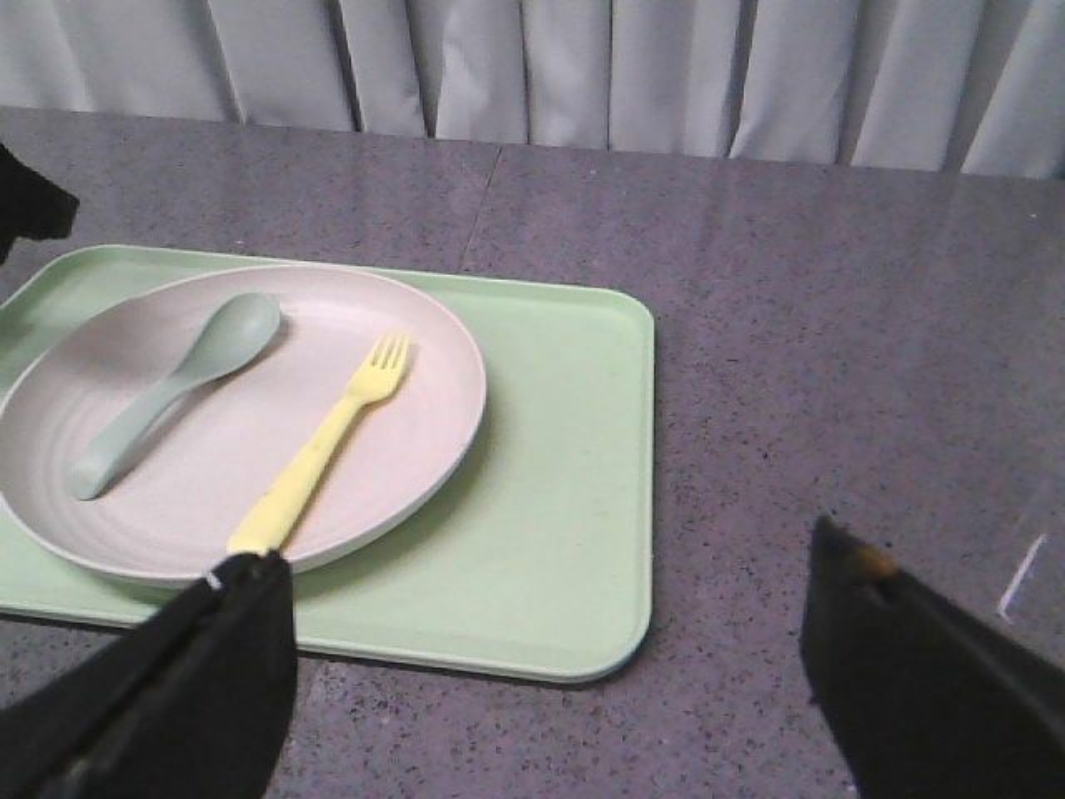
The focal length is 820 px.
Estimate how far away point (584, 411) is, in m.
0.436
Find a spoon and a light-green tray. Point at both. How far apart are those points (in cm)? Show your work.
Spoon: pixel (242, 325), depth ≈ 45.9 cm
Light-green tray: pixel (520, 575), depth ≈ 35.3 cm
Difference across the image ≈ 19.3 cm
Depth difference = 45.9 − 35.3 = 10.6 cm
Straight-line distance = √(difference across the image² + depth difference²) = √(19.3² + 10.6²) = 22.0 cm
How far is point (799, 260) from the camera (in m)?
0.566
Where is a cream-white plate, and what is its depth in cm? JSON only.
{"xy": [157, 531], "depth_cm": 36.6}
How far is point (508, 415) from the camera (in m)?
0.432
